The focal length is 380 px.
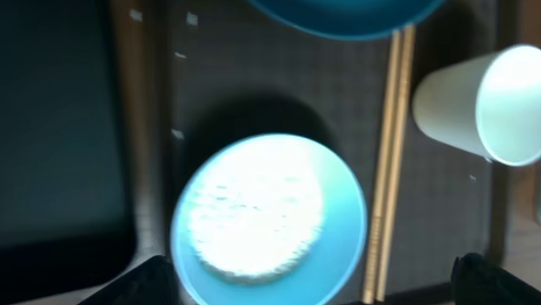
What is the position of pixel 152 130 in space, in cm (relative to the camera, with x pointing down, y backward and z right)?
(-1.4, -25.1, -7.5)

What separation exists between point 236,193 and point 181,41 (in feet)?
0.349

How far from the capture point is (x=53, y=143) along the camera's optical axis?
240 millimetres

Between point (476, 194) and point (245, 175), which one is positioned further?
point (476, 194)

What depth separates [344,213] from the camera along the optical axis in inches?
10.26

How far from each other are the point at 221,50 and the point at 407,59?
0.146 metres

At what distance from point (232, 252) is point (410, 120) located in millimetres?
174

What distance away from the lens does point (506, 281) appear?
0.072m

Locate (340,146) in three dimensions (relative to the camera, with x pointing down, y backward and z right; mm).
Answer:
(-5, -286, 54)

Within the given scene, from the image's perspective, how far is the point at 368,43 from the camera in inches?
11.12

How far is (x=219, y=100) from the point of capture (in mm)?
260

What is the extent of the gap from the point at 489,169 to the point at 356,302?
17.0cm

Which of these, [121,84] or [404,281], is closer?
[121,84]

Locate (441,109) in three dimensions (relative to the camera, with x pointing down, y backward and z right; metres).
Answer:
(-0.030, -0.255, 0.122)

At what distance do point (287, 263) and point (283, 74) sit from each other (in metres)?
0.137

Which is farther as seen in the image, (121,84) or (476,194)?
(476,194)

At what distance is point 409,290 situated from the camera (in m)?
0.318

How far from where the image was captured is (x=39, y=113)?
23.6cm

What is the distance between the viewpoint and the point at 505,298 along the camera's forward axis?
67 mm

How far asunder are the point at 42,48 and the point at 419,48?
10.34 inches

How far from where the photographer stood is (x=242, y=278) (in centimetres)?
26.7
